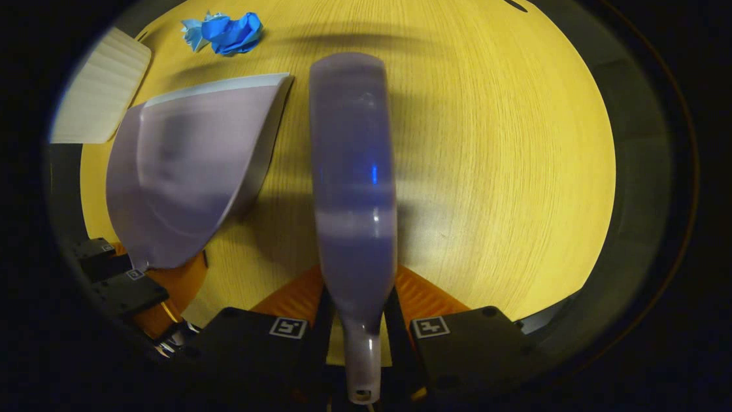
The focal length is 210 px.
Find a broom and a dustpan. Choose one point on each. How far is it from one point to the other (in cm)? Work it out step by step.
Broom: pixel (353, 178), depth ≈ 8.4 cm
Dustpan: pixel (186, 165), depth ≈ 14.2 cm
Difference across the image ≈ 15.1 cm
Depth difference = 14.2 - 8.4 = 5.8 cm
Straight-line distance = sqrt(difference across the image^2 + depth difference^2) = sqrt(15.1^2 + 5.8^2) = 16.2 cm
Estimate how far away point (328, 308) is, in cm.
8.2
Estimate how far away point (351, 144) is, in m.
0.084
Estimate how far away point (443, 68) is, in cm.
12.6
